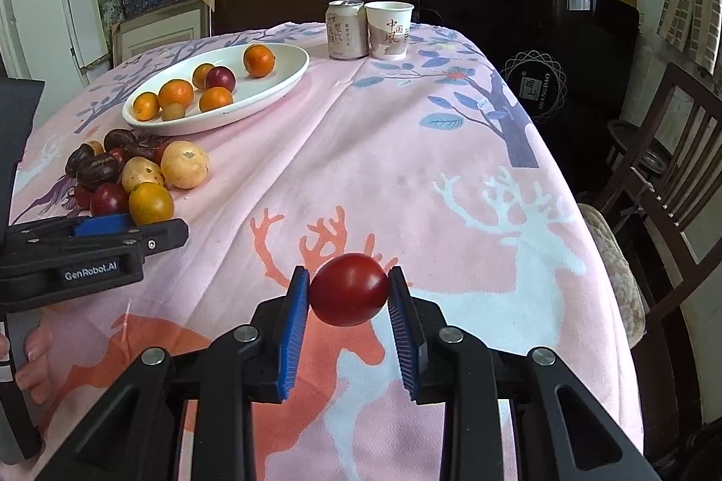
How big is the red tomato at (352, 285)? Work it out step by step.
Actual size ≈ 3.1 cm
Edge pixels: (319, 319), (377, 262)
Size in the image = √((377 - 319)² + (319 - 262)²) = 81 px
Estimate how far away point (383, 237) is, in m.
0.20
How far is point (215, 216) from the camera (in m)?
0.22
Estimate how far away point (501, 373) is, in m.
0.06
